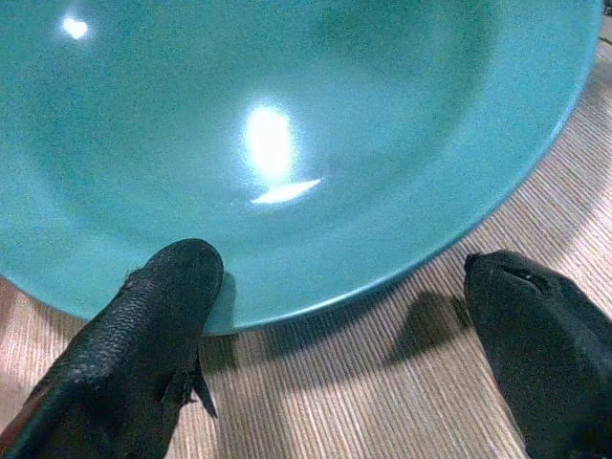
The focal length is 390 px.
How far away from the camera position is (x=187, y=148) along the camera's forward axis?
138 millimetres

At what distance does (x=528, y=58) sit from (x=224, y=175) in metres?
0.096

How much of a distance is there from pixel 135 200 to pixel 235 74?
58 mm

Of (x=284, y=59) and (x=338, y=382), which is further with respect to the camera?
(x=284, y=59)

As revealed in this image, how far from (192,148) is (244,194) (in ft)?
0.095

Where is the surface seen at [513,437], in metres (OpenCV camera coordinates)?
(0.047, 0.048, 0.088)

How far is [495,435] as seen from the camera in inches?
3.49

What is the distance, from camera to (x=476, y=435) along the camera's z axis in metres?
0.090

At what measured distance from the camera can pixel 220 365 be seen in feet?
0.380

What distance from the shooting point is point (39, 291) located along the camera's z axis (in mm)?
108

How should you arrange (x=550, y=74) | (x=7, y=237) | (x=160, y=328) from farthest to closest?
(x=7, y=237) → (x=550, y=74) → (x=160, y=328)

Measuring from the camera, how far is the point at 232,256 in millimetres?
114

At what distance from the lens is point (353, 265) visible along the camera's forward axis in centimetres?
9.8

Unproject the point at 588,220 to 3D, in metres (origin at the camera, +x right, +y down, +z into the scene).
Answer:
(0.080, -0.002, 0.110)

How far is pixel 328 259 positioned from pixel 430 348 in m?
0.037

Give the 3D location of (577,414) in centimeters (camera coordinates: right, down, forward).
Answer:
(4.2, 2.9, 6.0)

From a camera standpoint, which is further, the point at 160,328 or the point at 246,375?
the point at 246,375

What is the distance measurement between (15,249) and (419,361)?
0.124 metres

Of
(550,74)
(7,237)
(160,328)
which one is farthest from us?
(7,237)

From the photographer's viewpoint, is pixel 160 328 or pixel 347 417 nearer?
pixel 160 328

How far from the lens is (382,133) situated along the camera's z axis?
0.397 ft

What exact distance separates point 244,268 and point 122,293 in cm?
4.2

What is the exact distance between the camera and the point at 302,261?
0.346 ft
